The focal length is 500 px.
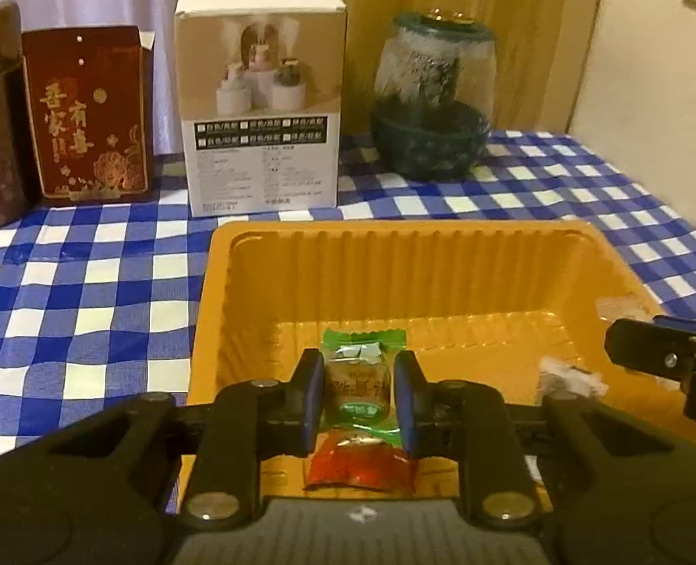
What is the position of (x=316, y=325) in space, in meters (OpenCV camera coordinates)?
(-0.022, 0.029, 0.340)

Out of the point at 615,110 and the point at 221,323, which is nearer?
the point at 221,323

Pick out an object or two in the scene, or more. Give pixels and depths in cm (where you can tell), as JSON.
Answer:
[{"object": "red-wrapped snack", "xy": [362, 470]}, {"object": "shallow orange plastic tray", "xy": [422, 271], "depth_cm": 33.7}, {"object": "green-wrapped candy", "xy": [362, 376], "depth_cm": 14.4}, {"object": "desk", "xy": [4, 298], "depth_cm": 31.5}]

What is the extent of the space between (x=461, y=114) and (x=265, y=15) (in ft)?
0.704

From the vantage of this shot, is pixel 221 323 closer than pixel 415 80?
Yes

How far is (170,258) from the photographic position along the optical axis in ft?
1.248

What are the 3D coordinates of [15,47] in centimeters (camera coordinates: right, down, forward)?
(-29.0, -19.4, 32.9)

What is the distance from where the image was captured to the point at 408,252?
32.9 cm

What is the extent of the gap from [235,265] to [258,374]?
6.6 centimetres

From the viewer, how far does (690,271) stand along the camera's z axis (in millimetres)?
421

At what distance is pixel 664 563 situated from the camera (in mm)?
43

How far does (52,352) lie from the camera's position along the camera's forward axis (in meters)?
0.288

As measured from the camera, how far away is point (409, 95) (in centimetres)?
45.3

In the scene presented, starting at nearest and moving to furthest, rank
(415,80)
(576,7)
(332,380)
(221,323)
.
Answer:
(332,380)
(221,323)
(415,80)
(576,7)

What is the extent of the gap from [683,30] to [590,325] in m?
0.415

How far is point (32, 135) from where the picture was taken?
1.194 ft

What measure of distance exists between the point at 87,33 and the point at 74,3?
1008mm

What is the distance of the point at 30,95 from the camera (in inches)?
13.44
